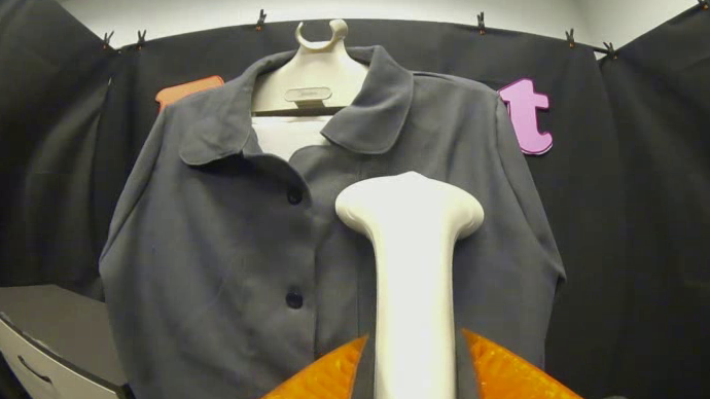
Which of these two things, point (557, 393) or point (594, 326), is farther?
point (594, 326)

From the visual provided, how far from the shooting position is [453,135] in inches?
12.00

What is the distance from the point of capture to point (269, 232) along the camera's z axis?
28.5 centimetres

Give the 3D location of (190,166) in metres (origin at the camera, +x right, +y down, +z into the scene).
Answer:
(-0.170, -0.038, 0.316)

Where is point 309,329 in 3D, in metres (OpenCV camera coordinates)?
(-0.041, 0.122, 0.259)

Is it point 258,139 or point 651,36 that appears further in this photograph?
point 651,36

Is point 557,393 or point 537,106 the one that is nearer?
point 557,393

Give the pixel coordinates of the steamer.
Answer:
(413, 305)

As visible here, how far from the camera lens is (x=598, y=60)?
39.49 inches

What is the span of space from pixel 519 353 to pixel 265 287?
21.8 cm

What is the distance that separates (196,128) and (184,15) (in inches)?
62.86

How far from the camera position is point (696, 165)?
0.606 metres

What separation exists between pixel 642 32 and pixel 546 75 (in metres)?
0.942

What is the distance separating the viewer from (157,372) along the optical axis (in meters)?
0.255

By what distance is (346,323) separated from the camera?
0.263 meters

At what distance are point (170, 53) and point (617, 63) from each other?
1803mm

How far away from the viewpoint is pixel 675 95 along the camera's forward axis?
2.188ft

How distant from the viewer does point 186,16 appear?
52.52 inches
